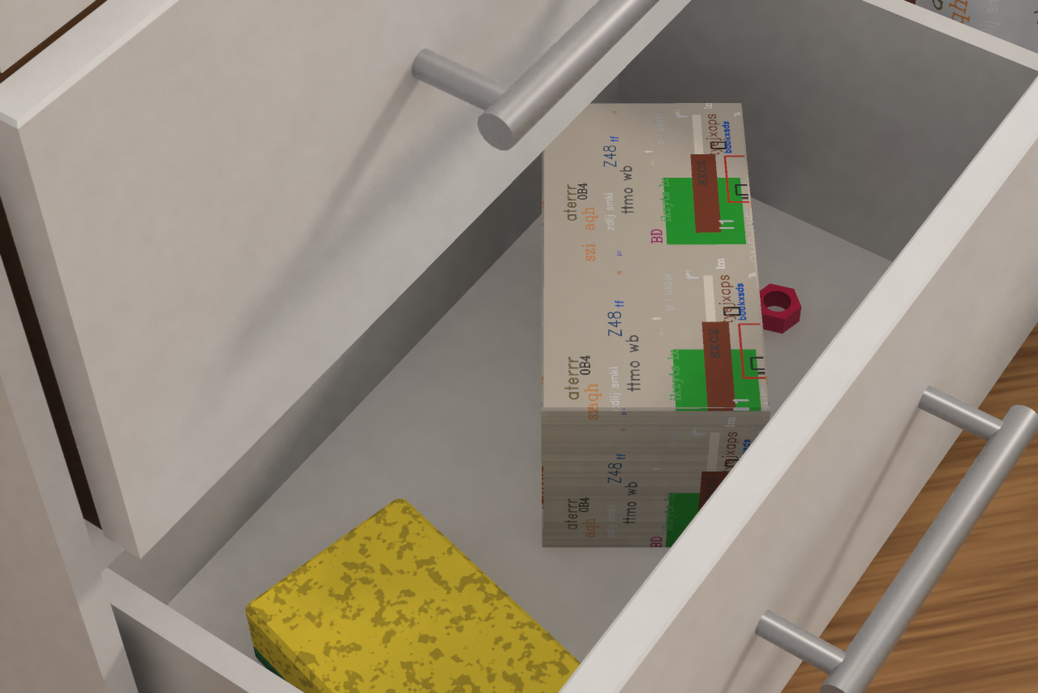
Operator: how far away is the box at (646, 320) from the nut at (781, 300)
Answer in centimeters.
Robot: 11.8
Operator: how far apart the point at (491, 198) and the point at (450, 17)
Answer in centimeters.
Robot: 7.7
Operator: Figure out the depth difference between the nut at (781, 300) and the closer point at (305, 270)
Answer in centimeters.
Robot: 25.1
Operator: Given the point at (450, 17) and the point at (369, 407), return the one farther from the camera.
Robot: point at (369, 407)
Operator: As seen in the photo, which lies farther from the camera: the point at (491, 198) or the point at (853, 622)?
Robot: point at (853, 622)
